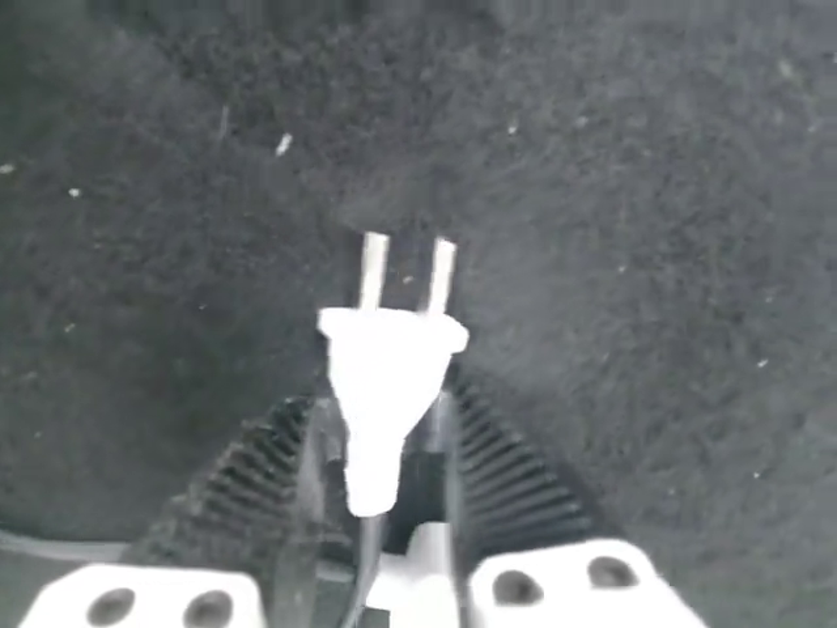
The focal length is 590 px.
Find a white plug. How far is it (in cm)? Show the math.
Position in the image: (387, 353)
Edge pixels: (332, 381), (449, 363)
Apparent span = sqrt((449 - 332)^2 + (381 - 363)^2) = 118 px
True span: about 2.2 cm
Distance = focal length * true span / apparent span = 590 * 2.2 / 118 = 11.0 cm
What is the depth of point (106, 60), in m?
0.092
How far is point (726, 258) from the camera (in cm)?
10.6
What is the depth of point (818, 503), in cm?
13.0
